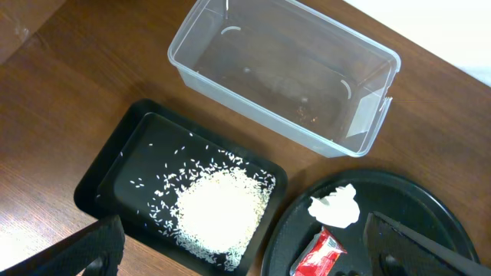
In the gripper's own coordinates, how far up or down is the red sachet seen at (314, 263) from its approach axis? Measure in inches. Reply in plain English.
The up/down offset of the red sachet seen at (314, 263) from the tool axis, in the end effector's frame, is 10.6 in down.

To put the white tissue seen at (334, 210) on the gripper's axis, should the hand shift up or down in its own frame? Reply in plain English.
To aim directly at the white tissue seen at (334, 210), the end effector must shift, in its own frame, down.

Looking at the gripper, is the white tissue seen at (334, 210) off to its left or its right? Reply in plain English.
Relative to the gripper, the white tissue seen at (334, 210) is on the right.

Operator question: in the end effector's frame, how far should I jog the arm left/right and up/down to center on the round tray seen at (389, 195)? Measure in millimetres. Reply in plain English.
The sideways and vertical offset from the gripper's axis to the round tray seen at (389, 195) is 249 mm right and 206 mm down.

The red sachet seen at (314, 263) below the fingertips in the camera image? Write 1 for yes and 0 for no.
1.

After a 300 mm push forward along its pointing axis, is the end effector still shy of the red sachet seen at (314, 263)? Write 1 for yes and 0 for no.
0

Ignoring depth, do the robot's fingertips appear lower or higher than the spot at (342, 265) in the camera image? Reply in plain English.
The robot's fingertips are higher in the camera image.

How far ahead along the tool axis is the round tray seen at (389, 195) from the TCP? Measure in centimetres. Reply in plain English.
Moving straight along its axis, the tool tip reaches the level of the round tray seen at (389, 195) after 27.5 cm.

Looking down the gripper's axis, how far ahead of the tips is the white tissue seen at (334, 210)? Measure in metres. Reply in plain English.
Ignoring sideways offset, the white tissue seen at (334, 210) is ahead of the fingertips along the gripper's pointing direction by 0.222 m.

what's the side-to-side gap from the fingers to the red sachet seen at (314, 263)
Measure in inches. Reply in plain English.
The arm's lateral step to align the jaws with the red sachet seen at (314, 263) is 4.2 in right.

